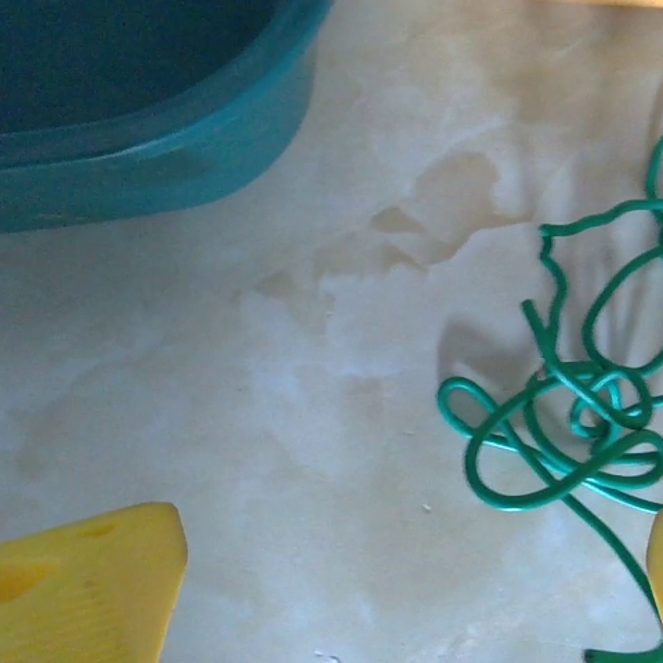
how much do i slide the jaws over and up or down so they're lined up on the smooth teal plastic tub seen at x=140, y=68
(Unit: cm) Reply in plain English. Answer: Translate 7.5 cm left and 7.3 cm up.
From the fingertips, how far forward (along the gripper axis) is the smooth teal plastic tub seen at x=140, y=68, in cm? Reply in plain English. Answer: About 9.2 cm along the axis.
